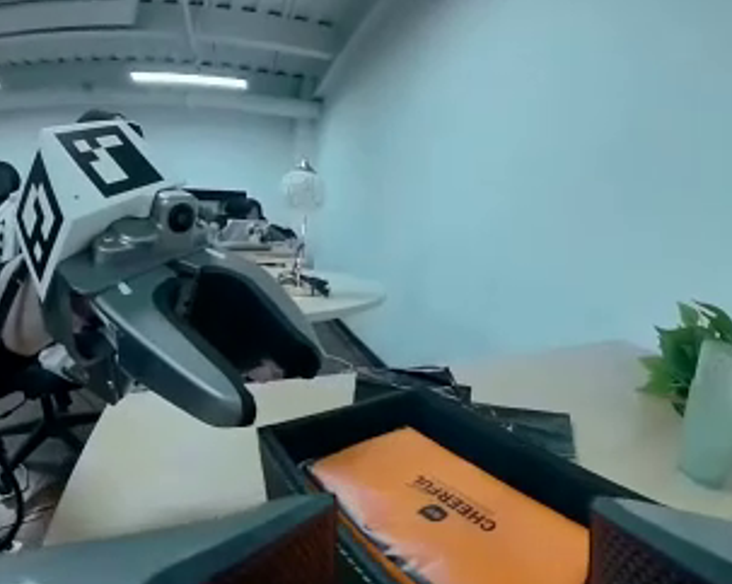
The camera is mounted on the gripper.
how much farther is pixel column 590, row 457 compared to the pack at column 443, row 520
Answer:
By about 15.3 cm.
Of pixel column 419, row 129 and pixel column 566, row 206, which sits deeper in the scene?
Answer:
Pixel column 419, row 129 is more distant.
depth from camera for pixel column 455, row 25
Answer:
Estimated at 161.6 cm.
Between pixel column 228, row 331 and pixel column 286, row 201, what's closest to the camera?
Answer:
Pixel column 228, row 331.
How far off is pixel column 699, row 425 from whoever took this picture?
Answer:
Maybe 24.4 cm.
